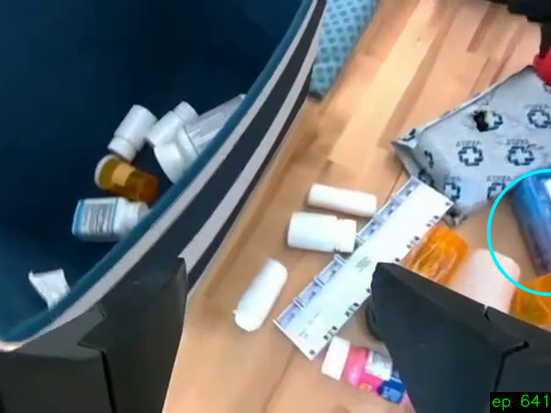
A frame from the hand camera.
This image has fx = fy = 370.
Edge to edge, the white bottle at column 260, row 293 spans 32 millimetres.
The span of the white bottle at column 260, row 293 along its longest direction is 82 millimetres.
